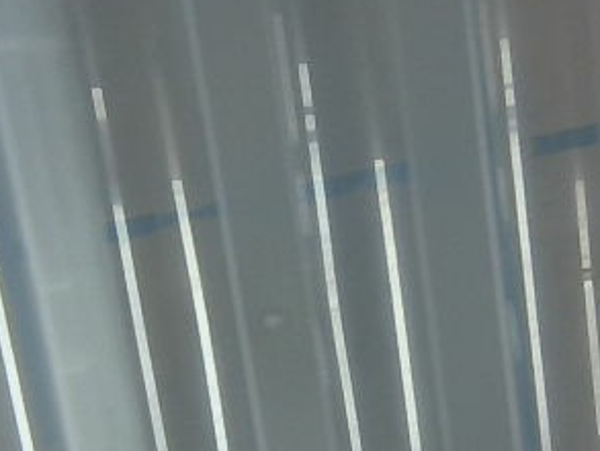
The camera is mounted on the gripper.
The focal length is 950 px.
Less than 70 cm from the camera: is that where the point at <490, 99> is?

Yes

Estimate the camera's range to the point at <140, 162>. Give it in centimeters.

Its depth is about 48.0 cm.

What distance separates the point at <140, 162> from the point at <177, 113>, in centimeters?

Roughly 3.1 cm.

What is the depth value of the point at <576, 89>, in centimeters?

It's 48.5 cm away.

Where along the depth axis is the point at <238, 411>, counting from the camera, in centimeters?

It's about 50.3 cm away.

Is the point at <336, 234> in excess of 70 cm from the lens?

No

